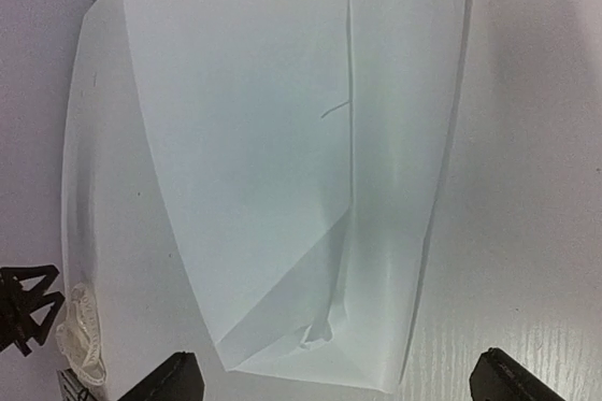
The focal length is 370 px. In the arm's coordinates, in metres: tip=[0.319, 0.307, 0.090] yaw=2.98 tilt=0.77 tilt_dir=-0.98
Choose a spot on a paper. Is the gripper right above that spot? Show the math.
Paper: pixel (295, 53)
Spot straight below the gripper: (448, 302)
Gap right in the image ≈ -0.060 m
Gap up in the image ≈ 0.126 m
Image right, in the arm's axes = (cos(yaw), sin(yaw)) = (cos(2.98), sin(2.98)) = (-0.987, 0.161)
Image up, in the arm's axes = (-sin(yaw), cos(yaw)) = (-0.161, -0.987)
Move = gap right × image right + gap up × image up = -0.060 × (-0.987, 0.161) + 0.126 × (-0.161, -0.987) = (0.039, -0.134) m
New position = tip + move = (0.319, 0.307) + (0.039, -0.134) = (0.358, 0.173) m
Distance to move = √(0.039² + (-0.134)²) = 0.140 m
Lined up (within 0.02 m)? 0.140 ≥ 0.02, so no
